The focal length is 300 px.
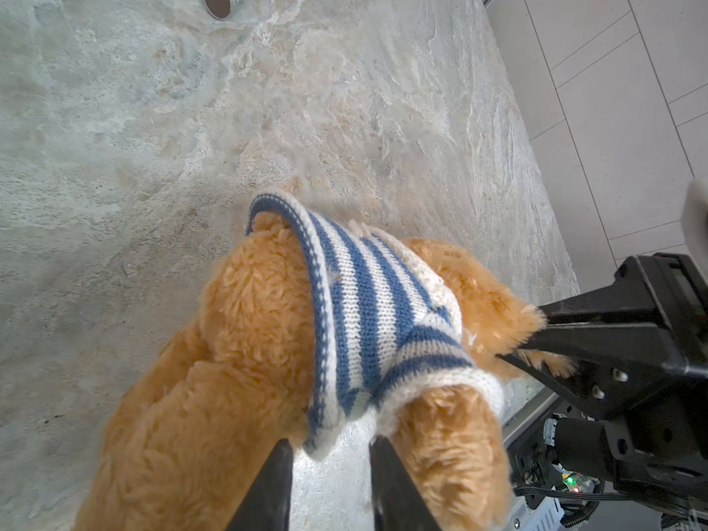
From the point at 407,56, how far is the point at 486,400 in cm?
48.3

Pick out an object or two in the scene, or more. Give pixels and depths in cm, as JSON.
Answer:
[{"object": "small knitted blue-and-white striped shirt", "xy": [362, 313], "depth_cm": 12.6}]

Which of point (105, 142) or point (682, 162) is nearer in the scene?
point (105, 142)

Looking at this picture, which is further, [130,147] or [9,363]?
[130,147]

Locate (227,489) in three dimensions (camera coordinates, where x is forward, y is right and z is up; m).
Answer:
(0.097, -0.045, -0.073)

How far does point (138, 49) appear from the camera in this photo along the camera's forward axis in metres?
0.24

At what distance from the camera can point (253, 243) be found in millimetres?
134

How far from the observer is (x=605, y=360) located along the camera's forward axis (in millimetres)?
166

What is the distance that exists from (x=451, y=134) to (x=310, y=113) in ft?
0.82

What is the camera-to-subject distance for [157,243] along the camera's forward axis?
0.708 ft

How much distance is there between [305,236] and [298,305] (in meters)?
0.03

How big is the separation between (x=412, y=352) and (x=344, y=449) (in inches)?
7.21

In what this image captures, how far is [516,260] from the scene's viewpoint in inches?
19.94

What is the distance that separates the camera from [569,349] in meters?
0.17

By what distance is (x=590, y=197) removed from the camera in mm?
614

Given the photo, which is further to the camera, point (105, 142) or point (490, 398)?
point (105, 142)

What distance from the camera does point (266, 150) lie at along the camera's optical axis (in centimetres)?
28.9

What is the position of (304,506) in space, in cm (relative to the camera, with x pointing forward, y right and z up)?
(23.0, -4.1, -18.4)
